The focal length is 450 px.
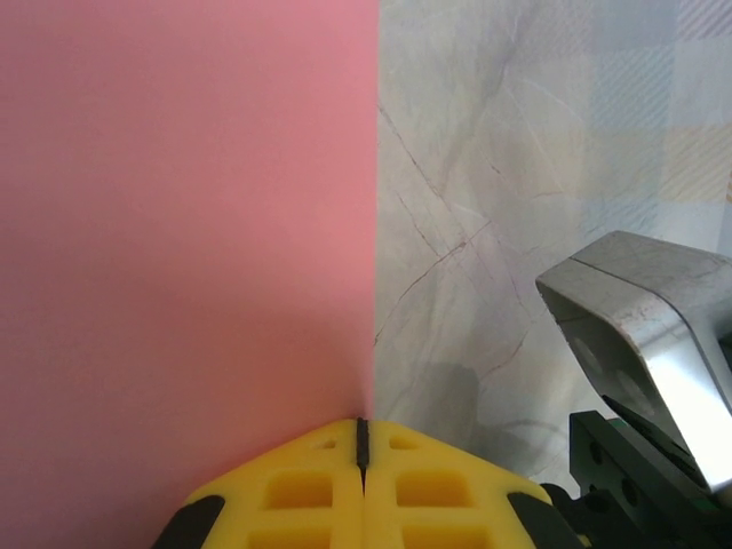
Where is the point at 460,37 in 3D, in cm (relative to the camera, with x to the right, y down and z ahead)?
(2.3, -5.4, 10.0)

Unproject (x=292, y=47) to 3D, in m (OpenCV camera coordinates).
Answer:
(-0.010, -0.034, 0.066)

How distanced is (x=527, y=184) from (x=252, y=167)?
3.84 inches

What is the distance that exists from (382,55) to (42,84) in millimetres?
56

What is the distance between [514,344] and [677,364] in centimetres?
7.3

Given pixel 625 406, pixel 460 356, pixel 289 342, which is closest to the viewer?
pixel 289 342

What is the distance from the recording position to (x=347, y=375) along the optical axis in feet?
0.280

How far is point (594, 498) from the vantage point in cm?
11.8

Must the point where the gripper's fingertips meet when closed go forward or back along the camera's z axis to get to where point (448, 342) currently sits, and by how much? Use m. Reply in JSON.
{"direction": "forward", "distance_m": 0.025}

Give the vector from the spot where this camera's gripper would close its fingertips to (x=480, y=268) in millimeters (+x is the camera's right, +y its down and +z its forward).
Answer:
(33, -37, 31)

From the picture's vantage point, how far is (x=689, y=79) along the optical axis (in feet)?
0.854

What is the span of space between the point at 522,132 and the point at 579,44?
47mm

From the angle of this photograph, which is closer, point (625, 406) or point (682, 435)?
point (682, 435)

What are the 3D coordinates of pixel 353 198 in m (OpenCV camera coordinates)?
(-0.001, -0.014, 0.079)

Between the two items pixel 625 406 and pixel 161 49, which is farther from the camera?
pixel 625 406

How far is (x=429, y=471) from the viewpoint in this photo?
0.228 feet

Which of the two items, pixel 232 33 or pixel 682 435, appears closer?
pixel 232 33

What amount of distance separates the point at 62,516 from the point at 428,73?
9.8cm

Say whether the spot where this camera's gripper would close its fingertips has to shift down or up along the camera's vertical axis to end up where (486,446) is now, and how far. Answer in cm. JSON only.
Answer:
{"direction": "down", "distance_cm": 2.0}

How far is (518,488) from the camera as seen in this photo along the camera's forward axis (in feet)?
0.207

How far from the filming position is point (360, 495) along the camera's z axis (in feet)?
0.204

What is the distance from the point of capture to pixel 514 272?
0.455ft

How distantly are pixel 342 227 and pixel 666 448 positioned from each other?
84 millimetres

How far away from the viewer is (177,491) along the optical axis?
6.5 cm

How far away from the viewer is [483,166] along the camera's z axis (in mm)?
116

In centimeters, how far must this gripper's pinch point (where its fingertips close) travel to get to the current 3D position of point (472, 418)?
5.4

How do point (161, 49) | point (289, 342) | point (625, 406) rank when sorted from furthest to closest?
1. point (625, 406)
2. point (289, 342)
3. point (161, 49)
